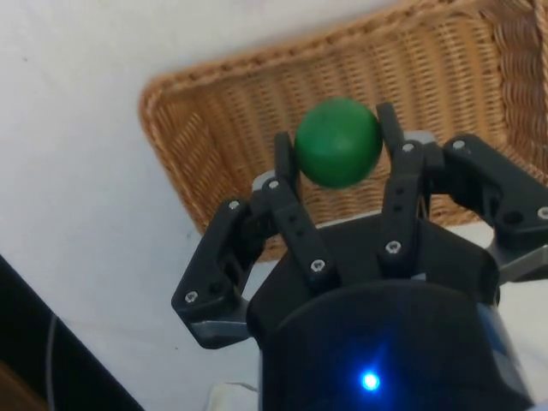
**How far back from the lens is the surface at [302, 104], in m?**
About 0.431 meters.

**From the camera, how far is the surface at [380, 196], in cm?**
About 46.4 centimeters.

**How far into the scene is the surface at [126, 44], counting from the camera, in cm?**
About 42.3 centimeters.

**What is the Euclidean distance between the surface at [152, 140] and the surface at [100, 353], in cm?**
About 41.9 centimeters.

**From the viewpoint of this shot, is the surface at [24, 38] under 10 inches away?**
No.

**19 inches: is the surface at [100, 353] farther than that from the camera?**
Yes.

